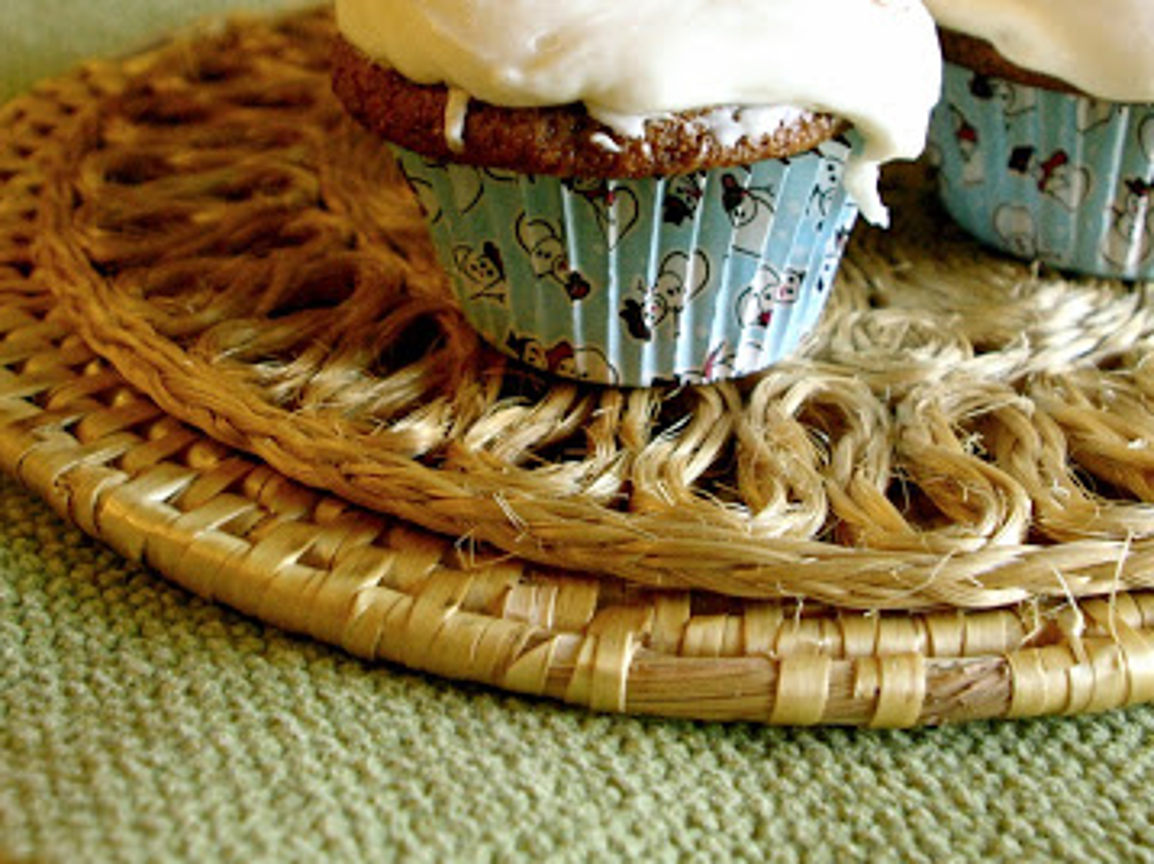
Input: Estimate the actual length of the brown cupcake crumb @ (546,130). Measure in inches. Format: JSON
Output: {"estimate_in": 2.5}
